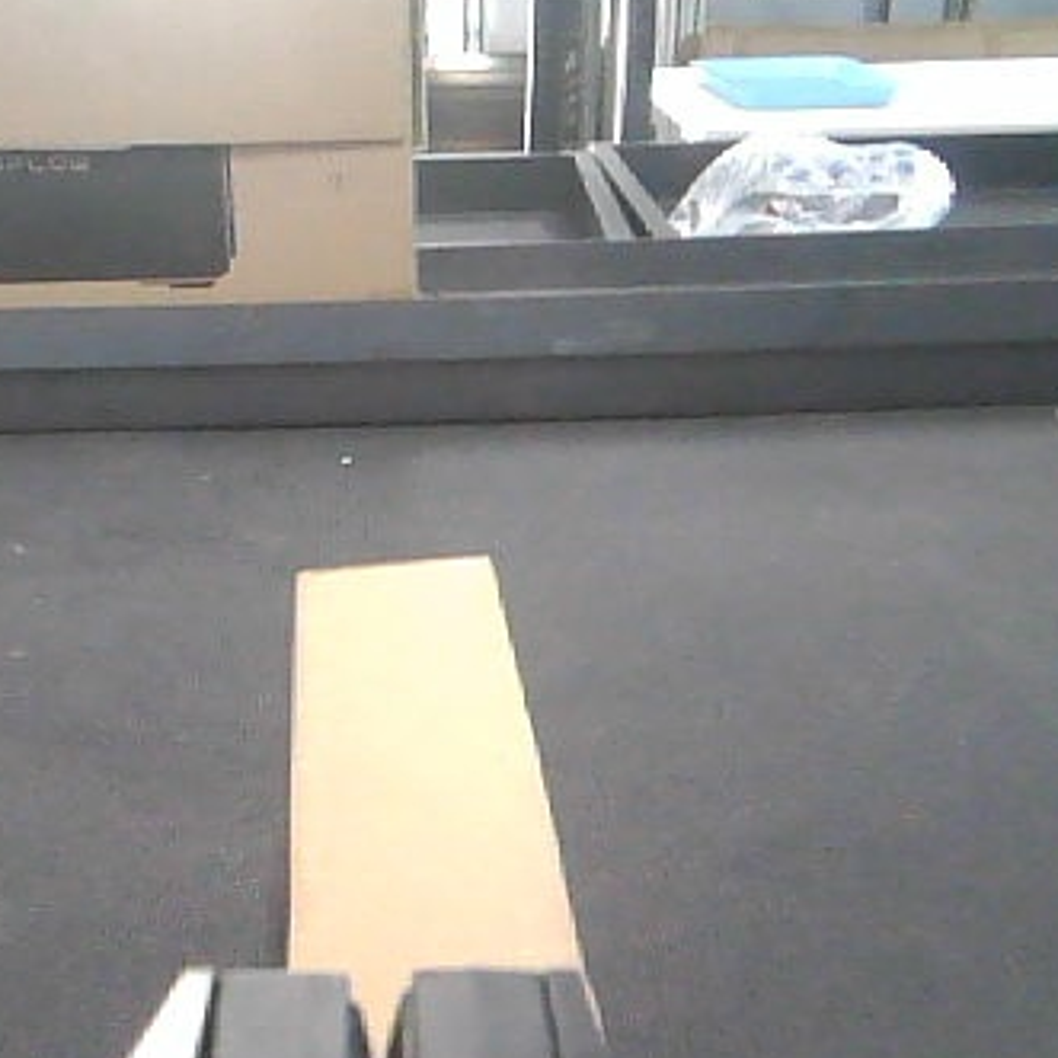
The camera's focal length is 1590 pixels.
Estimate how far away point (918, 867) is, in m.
0.550
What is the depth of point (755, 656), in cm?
68.9
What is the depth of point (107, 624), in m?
0.729
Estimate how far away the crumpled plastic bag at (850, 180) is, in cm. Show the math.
Actual size ~ 25.5 cm
Opposite edges: (687, 187), (949, 177)
Size in the image = sqrt((949 - 687)**2 + (187 - 177)**2) = 262 px
Depth = focal length * actual size / size in the image = 1590 * 25.5 / 262 = 154.8 cm
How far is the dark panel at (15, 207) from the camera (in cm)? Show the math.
Actual size ~ 7.3 cm
Opposite edges: (14, 152), (18, 283)
Size in the image = sqrt((18 - 14)**2 + (283 - 152)**2) = 131 px
Depth = focal length * actual size / size in the image = 1590 * 7.3 / 131 = 88.6 cm
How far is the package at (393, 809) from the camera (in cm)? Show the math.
Actual size ~ 5.4 cm
Opposite edges: (288, 832), (541, 779)
Size in the image = sqrt((541 - 288)**2 + (832 - 779)**2) = 258 px
Depth = focal length * actual size / size in the image = 1590 * 5.4 / 258 = 33.3 cm
